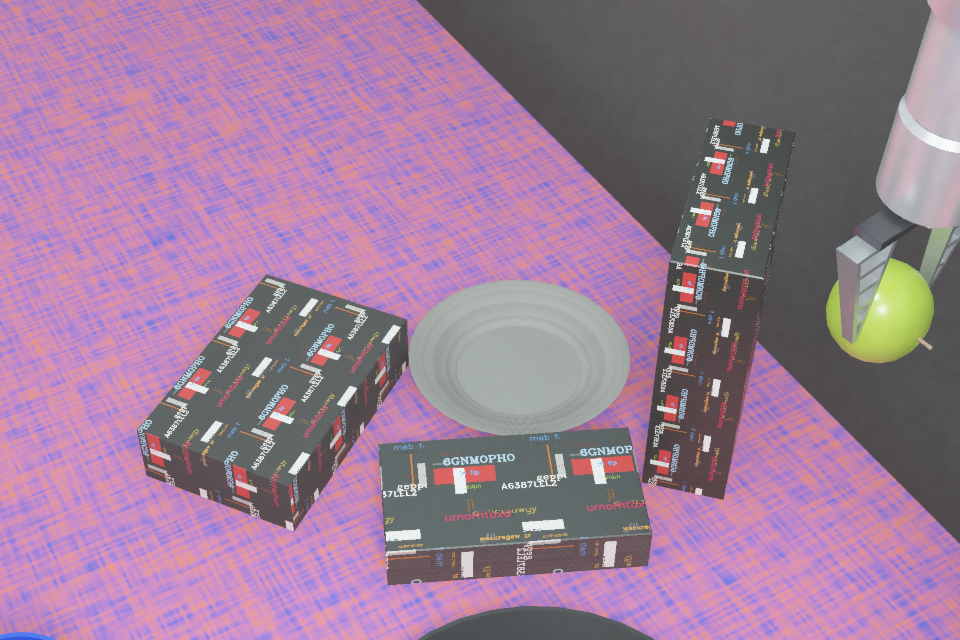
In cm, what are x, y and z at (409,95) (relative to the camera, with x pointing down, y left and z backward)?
(-21.0, 6.6, -144.3)

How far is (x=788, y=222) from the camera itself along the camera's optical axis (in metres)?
1.32

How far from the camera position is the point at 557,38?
1.57m

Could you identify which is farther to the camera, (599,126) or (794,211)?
(599,126)

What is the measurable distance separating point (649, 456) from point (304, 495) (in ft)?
0.79

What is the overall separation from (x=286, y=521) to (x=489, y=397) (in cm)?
18.7

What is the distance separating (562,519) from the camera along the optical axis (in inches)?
40.67

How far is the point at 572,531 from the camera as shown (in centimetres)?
102.6

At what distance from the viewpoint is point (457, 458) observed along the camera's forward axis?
3.514 ft

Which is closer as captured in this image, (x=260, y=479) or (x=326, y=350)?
(x=260, y=479)

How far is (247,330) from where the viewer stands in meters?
1.14

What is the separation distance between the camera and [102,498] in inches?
42.88

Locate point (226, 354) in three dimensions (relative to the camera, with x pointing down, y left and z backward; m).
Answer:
(0.025, 0.184, -1.123)

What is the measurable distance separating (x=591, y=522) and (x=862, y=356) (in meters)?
0.22

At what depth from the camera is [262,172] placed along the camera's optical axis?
1357 millimetres

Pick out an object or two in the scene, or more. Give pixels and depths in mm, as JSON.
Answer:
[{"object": "box", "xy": [275, 401], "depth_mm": 1090}]

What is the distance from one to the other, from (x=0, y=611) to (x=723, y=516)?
49.4 centimetres
